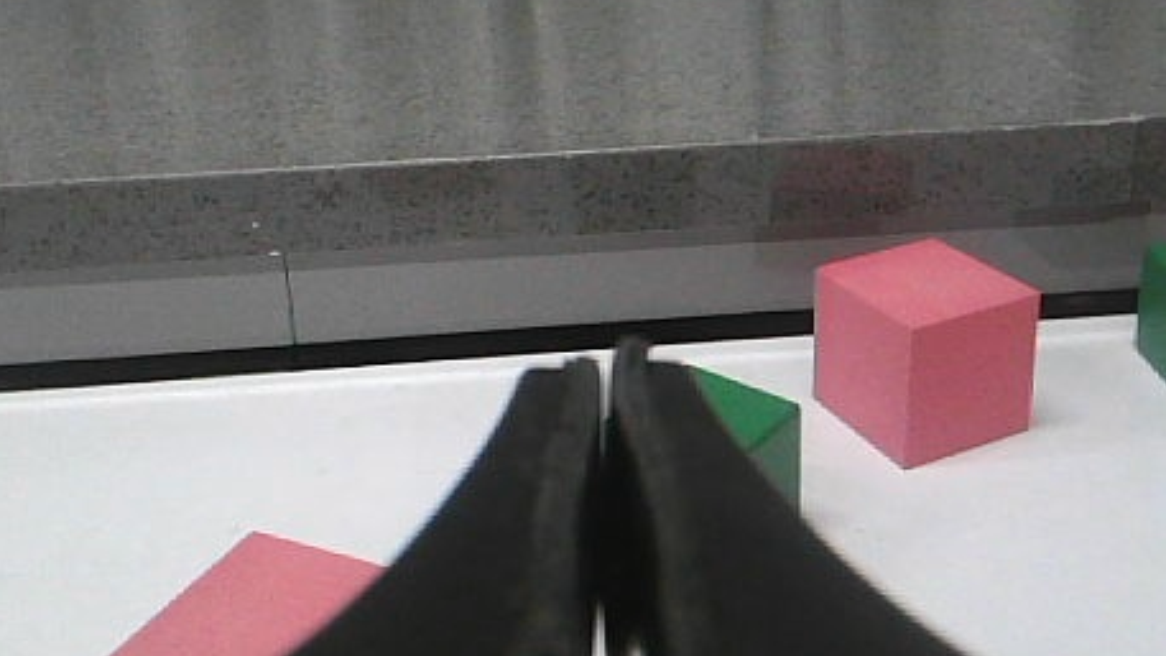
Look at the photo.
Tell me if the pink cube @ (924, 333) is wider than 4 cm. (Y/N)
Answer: Y
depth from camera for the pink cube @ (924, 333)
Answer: 45.8 cm
